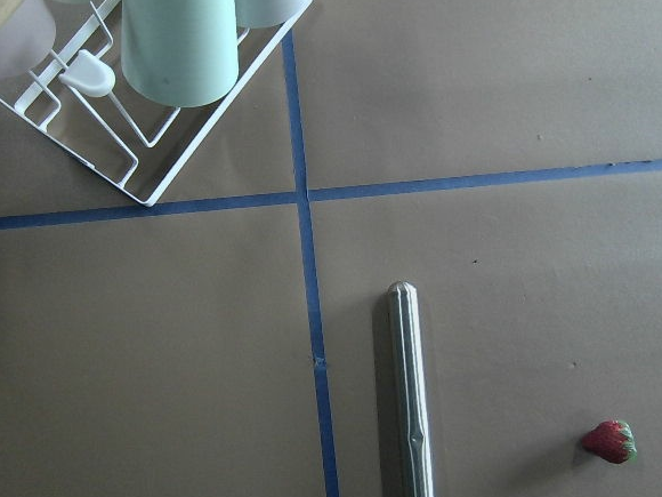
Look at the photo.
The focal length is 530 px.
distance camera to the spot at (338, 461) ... 16 inches
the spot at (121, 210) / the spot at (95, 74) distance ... 7 inches
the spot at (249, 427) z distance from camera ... 16 inches
